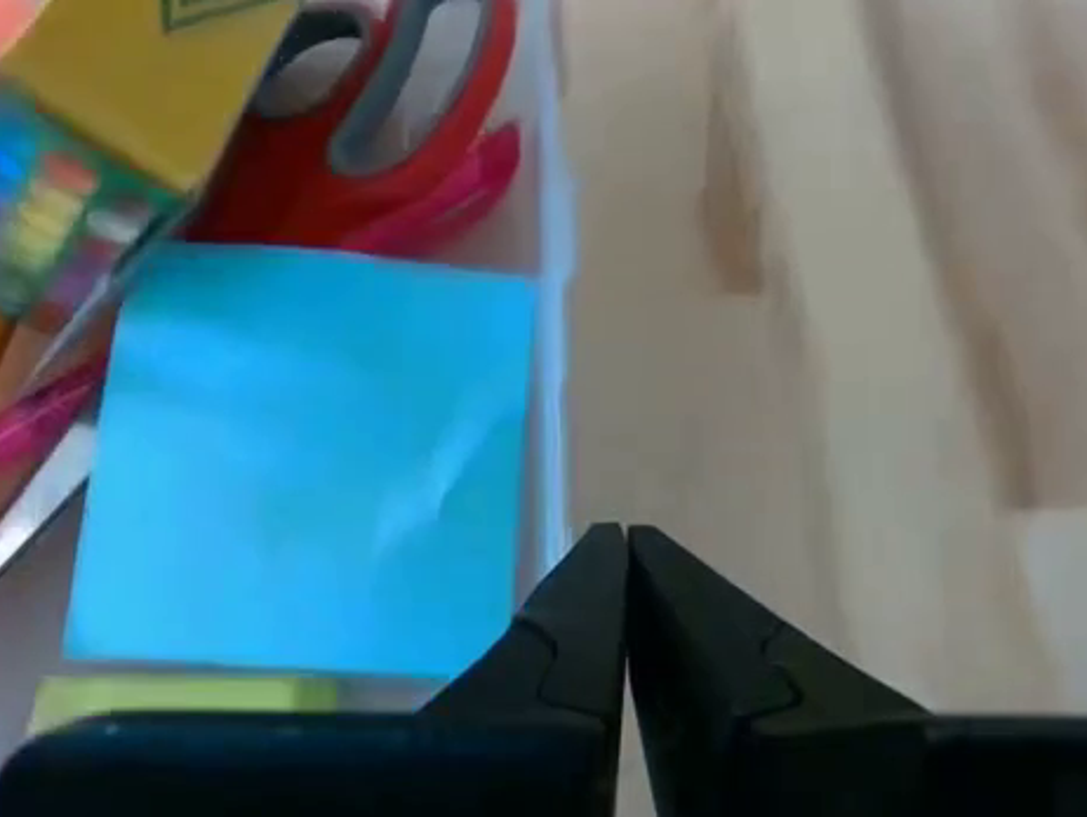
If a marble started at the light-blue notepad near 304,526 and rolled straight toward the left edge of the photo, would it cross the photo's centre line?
no
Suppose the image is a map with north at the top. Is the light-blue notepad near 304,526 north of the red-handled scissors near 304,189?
no
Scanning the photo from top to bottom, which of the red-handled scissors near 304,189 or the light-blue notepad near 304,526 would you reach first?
the red-handled scissors
